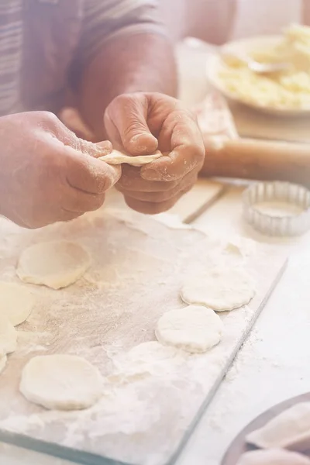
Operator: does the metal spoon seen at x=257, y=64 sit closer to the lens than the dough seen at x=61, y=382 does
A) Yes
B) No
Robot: B
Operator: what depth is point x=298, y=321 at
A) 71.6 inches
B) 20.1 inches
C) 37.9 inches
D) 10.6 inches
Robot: C
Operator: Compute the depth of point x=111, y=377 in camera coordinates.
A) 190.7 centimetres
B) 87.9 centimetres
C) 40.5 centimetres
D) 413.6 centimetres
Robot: B
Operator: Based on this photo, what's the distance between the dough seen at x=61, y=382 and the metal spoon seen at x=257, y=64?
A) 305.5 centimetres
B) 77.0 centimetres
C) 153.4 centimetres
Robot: B
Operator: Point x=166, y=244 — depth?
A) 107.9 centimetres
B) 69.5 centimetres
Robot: A
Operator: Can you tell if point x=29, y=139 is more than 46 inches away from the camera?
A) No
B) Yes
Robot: A
